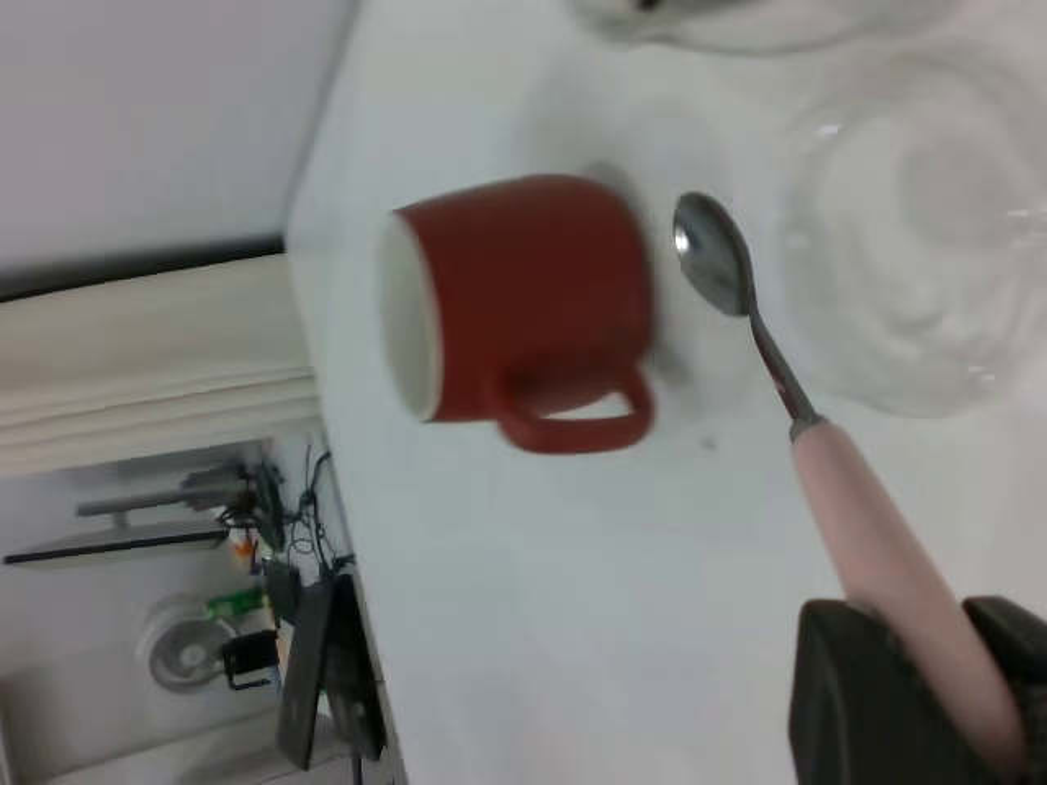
The horizontal direction the pink handle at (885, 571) must move in the image to reach the red cup is left.
toward the red cup, the camera-relative depth direction for the pink handle: farther
The pink handle is the target; the vertical direction the red cup needs to travel in the image is down.
